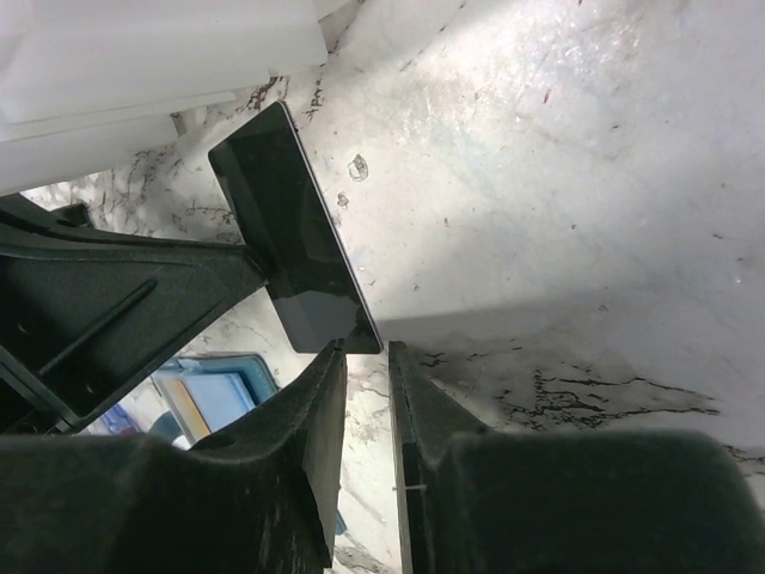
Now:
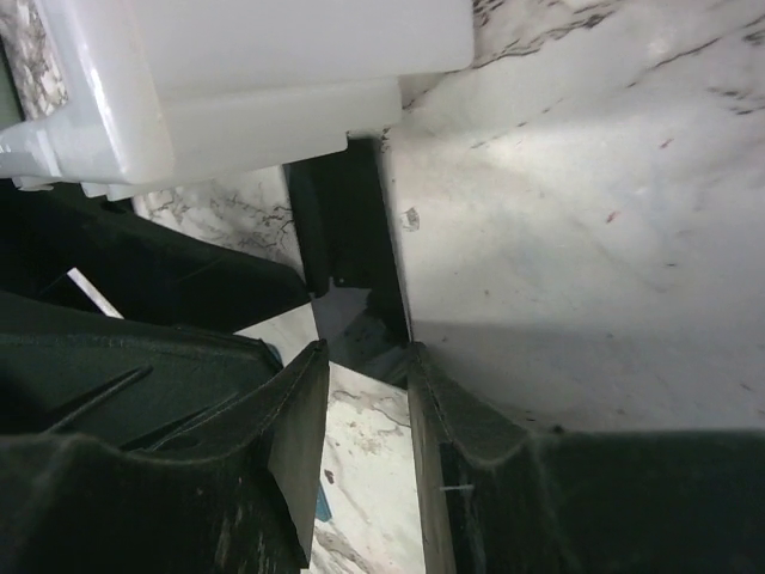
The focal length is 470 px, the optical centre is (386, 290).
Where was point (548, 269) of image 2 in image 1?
[498, 175]
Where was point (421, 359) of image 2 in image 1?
on the gripper
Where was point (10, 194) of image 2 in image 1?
out of view
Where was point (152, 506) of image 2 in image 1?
on the gripper
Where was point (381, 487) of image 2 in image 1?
[388, 476]
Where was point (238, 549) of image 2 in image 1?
on the gripper
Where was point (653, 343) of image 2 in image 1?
[617, 220]
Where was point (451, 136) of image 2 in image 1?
[379, 66]
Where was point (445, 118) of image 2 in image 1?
[370, 49]
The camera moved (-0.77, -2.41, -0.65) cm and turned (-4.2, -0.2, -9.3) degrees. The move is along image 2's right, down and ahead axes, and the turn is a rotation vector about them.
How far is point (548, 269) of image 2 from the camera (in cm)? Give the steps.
Match in image 1: (498, 175)
Lens distortion: small
Without the rotation = (498, 175) rotated by (4.2, 0.2, 9.3) degrees = (522, 158)
Shift in y = 158 - 269 = -111 px
Pixels from centre = 158 - 290 = -132 px
Depth = (focal length · move down - pixels from centre · move ahead) / shift = (470 · (-2.41) - (-132) · (-0.65)) / (-111) = (-1132.7 - 85.8) / (-111) = -1218.5 / (-111) = 11.0 cm
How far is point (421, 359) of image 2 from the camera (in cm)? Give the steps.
Match in image 1: it moves with the camera, so can't triangulate
Estimated depth ≈ 12.5 cm
